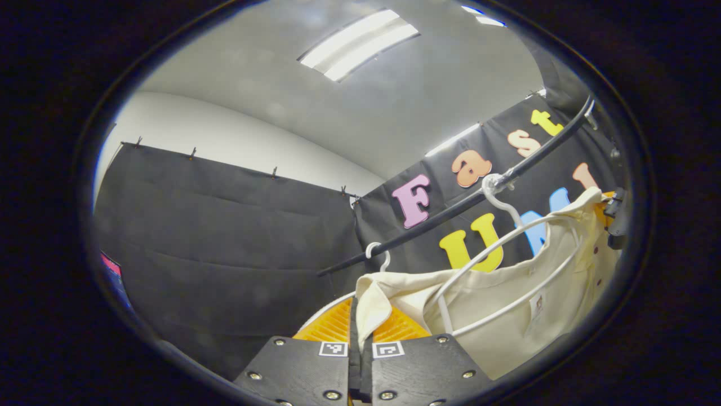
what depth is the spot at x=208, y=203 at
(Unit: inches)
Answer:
I'd estimate 27.0 inches.
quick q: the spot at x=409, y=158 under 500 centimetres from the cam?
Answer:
Yes
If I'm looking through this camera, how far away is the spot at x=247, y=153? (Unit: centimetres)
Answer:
116.5 centimetres.
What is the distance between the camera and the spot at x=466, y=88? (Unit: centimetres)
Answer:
Its depth is about 140.2 centimetres.
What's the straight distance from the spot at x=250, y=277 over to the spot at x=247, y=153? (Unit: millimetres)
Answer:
roughly 1048 millimetres
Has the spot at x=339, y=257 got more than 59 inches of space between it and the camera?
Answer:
No
